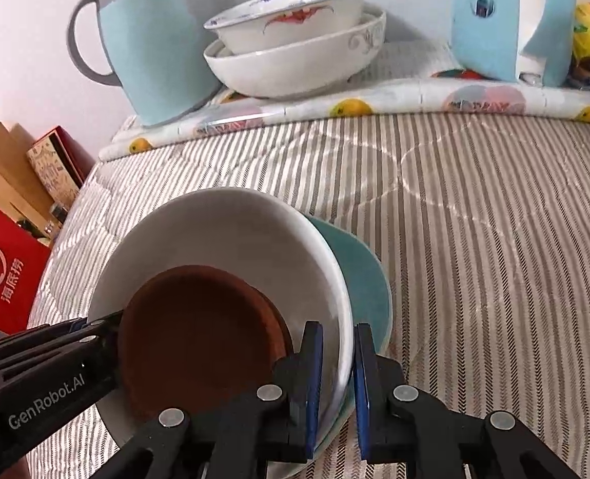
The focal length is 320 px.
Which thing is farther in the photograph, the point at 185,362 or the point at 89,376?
the point at 185,362

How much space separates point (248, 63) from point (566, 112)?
0.979 ft

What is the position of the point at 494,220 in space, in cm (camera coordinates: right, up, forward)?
(13.3, 1.4, 18.3)

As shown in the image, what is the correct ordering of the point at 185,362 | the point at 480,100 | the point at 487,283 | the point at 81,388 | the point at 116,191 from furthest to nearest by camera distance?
the point at 116,191, the point at 480,100, the point at 487,283, the point at 185,362, the point at 81,388

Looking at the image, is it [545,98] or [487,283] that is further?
[545,98]

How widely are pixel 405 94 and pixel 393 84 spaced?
20 millimetres

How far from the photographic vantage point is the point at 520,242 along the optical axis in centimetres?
16.9

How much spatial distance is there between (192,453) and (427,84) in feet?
0.98

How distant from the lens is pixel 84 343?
0.09 m

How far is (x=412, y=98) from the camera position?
0.24m

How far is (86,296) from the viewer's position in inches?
9.89

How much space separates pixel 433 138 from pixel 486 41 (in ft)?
0.45

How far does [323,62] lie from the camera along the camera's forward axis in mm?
240

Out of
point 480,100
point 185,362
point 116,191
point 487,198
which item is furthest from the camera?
point 116,191

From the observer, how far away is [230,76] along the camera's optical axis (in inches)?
10.56

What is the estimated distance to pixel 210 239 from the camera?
14.6 cm

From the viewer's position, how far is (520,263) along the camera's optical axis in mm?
161

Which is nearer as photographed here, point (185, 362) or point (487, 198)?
point (185, 362)

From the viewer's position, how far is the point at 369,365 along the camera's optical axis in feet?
0.28

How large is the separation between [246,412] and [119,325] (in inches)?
3.23

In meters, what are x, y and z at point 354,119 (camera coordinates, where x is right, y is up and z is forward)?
(0.052, 0.110, 0.270)

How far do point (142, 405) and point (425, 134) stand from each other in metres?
0.27

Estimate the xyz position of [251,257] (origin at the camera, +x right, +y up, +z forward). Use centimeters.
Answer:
(-2.0, -0.8, 14.4)
